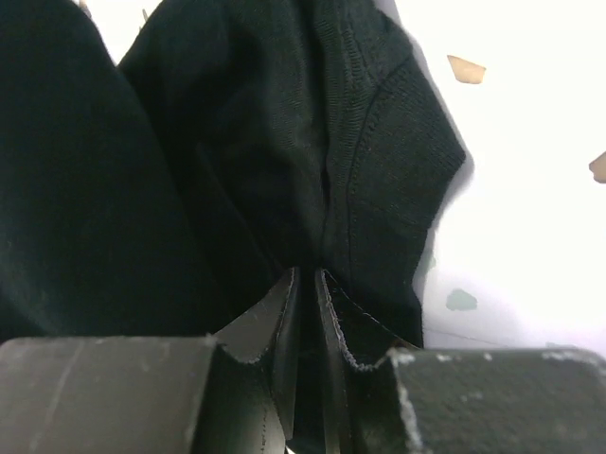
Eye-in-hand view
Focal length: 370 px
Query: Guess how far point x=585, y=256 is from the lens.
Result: Around 7.8 centimeters.
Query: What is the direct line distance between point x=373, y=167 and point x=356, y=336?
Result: Just about 4.4 centimeters.
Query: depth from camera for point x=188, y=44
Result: Depth: 13.4 centimeters.
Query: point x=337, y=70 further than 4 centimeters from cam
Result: yes
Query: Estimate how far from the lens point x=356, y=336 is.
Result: It's about 8.2 centimeters away.
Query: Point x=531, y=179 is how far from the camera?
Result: Point x=531, y=179 sits about 8.0 centimeters away.
